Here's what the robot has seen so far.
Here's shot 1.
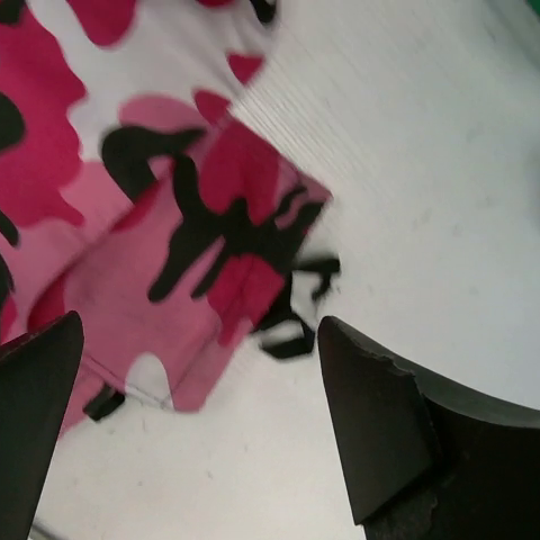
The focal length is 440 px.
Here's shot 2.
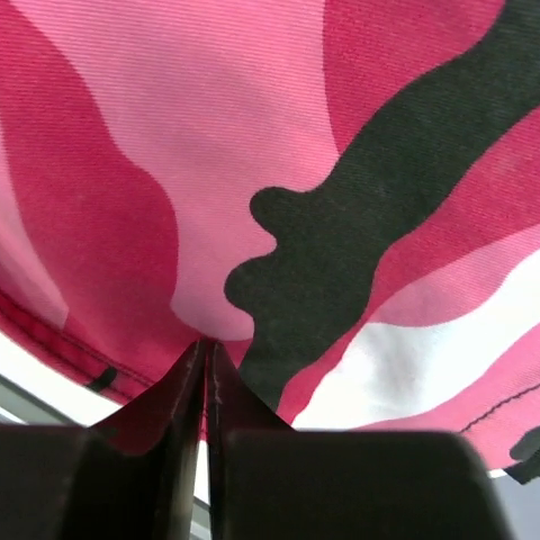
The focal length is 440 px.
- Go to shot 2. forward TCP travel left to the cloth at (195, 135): 0.9 cm
